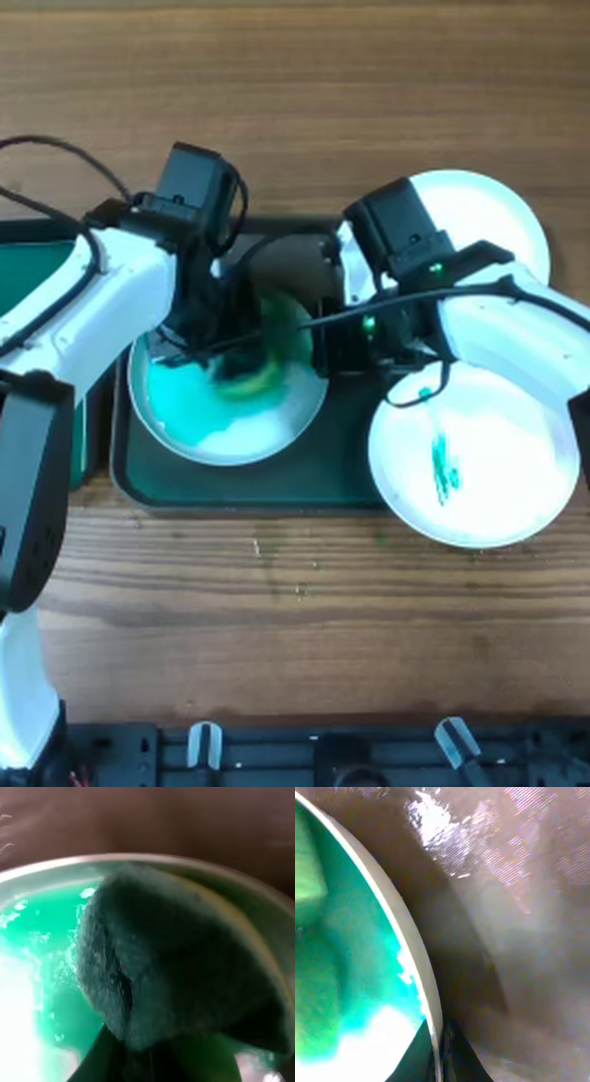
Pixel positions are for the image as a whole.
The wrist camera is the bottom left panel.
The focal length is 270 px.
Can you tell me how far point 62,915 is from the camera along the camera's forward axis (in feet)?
0.284

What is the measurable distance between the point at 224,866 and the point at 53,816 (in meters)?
0.057

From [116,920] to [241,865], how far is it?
47 mm

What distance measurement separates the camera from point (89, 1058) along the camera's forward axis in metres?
0.064

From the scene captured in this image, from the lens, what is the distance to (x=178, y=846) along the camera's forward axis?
0.279 ft

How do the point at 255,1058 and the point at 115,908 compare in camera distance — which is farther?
the point at 255,1058

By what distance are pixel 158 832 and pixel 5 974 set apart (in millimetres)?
71

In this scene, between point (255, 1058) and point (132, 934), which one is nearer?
point (132, 934)

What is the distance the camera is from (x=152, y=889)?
0.087m

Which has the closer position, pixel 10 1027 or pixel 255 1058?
pixel 10 1027

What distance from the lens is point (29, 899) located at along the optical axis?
82mm

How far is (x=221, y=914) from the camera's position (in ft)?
0.309

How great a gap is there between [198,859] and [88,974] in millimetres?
53

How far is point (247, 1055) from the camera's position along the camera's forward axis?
4.84 inches

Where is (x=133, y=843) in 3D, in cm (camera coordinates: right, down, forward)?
(-0.4, -2.8, 8.1)

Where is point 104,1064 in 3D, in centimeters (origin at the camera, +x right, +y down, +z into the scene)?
(-1.0, 3.1, 6.2)

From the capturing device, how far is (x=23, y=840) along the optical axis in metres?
0.073
